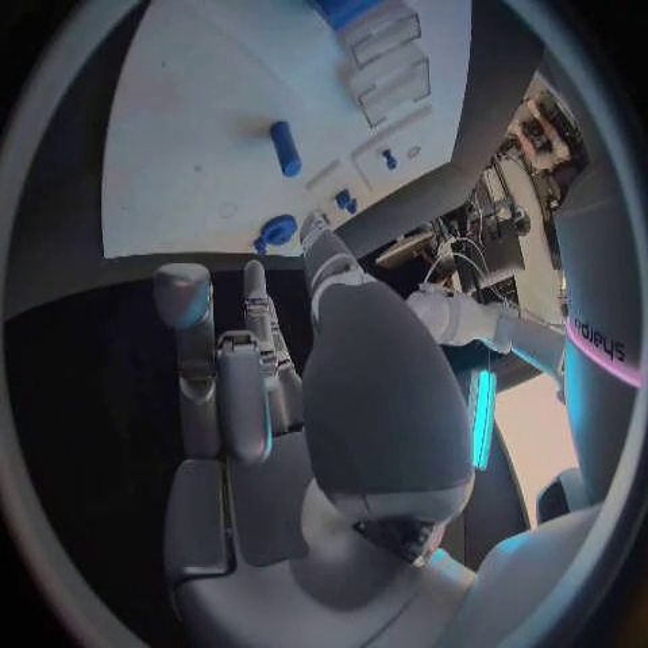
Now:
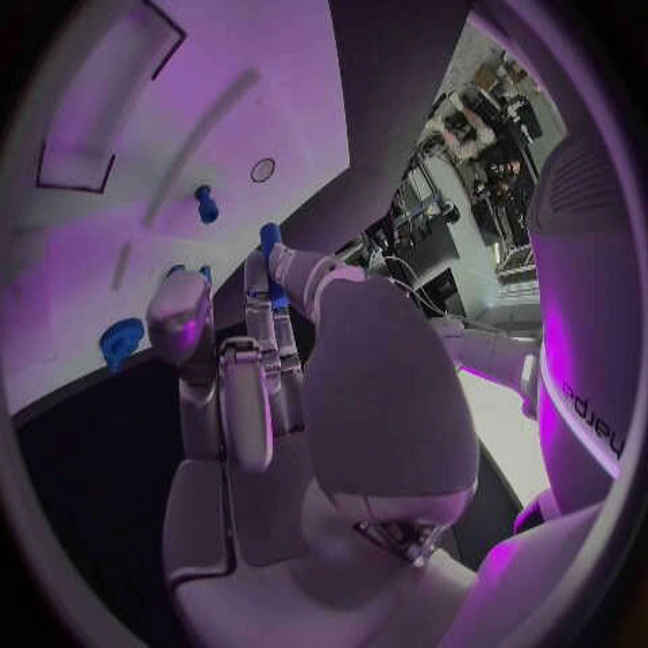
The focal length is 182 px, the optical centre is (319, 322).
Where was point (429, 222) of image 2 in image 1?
[500, 225]
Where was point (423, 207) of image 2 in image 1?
[495, 208]
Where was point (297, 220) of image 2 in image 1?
[407, 189]
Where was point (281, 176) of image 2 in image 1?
[415, 158]
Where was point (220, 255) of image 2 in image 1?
[362, 196]
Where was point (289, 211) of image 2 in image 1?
[408, 181]
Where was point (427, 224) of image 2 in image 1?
[497, 227]
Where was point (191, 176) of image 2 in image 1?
[385, 142]
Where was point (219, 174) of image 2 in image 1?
[395, 147]
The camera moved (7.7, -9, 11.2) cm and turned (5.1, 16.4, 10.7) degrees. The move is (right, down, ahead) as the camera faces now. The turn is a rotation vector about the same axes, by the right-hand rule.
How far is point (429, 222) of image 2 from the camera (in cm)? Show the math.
Match in image 1: (500, 225)
Lens distortion: too large to triangulate
Estimated depth: about 116.7 cm
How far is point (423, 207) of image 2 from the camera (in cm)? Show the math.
Match in image 1: (495, 208)
Lens distortion: too large to triangulate
Estimated depth: about 109.8 cm
